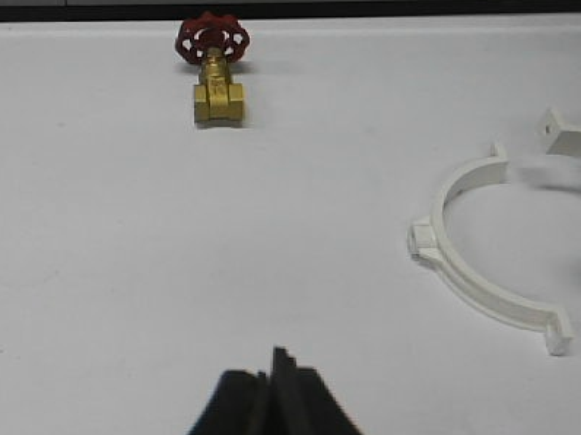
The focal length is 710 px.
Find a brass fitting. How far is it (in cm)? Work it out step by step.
Pixel: (218, 95)
Opposite edges: (199, 84), (238, 84)
Span in the image = 238 - 199 = 39 px
Physical span ≈ 2.7 cm
Depth = focal length * physical span / span in the image = 710 * 2.7 / 39 = 49.2 cm
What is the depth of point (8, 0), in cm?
55.1
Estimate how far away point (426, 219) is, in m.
0.43
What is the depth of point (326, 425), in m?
0.10
